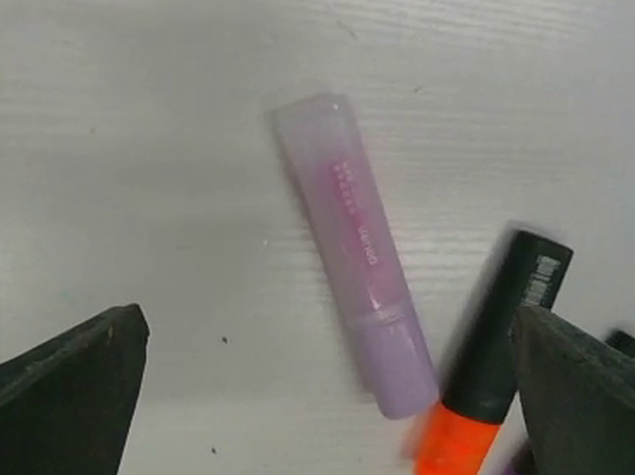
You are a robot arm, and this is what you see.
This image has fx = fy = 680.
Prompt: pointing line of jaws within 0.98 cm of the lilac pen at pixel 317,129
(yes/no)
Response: no

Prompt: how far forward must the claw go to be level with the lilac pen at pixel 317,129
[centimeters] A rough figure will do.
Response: 9

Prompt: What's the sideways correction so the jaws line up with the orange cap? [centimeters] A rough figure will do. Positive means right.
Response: 5

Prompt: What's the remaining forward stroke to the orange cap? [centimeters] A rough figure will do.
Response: 2

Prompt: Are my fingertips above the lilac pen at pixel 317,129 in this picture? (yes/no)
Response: no

